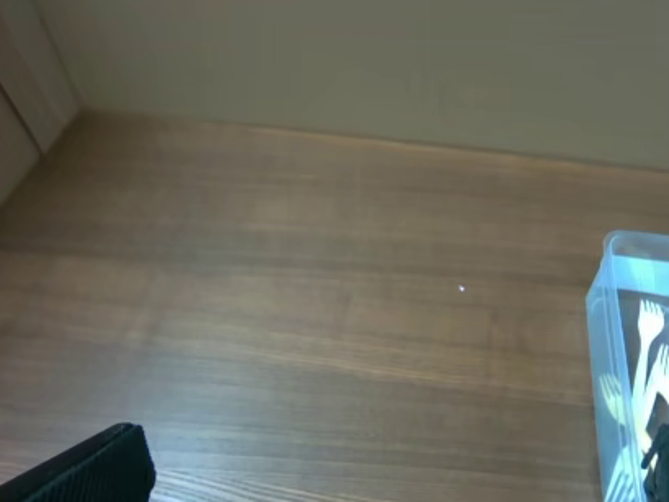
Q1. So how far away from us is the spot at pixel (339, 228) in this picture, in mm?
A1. 687 mm

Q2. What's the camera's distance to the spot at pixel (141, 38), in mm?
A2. 756 mm

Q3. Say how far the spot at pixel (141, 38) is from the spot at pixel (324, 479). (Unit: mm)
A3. 616 mm

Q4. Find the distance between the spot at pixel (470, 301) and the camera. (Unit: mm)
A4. 601 mm

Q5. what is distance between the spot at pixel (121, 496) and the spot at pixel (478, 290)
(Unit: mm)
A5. 558 mm

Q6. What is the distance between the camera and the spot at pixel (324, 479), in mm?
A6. 489 mm

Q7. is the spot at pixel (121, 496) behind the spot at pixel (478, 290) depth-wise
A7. no

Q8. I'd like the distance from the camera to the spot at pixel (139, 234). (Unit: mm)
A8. 701 mm

